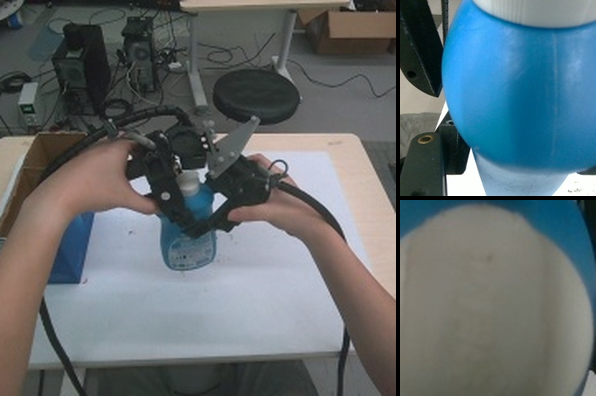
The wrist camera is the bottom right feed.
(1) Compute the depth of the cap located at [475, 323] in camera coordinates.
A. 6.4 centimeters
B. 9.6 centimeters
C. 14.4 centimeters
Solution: A
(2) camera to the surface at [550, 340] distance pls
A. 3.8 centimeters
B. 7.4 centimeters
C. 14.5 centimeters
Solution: B
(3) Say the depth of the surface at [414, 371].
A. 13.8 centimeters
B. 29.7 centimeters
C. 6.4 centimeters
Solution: C
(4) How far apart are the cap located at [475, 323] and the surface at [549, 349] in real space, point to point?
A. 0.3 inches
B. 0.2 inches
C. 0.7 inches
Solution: C
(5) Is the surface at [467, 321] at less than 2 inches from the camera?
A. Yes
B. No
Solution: B
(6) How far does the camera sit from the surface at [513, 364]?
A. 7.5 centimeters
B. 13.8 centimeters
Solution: A
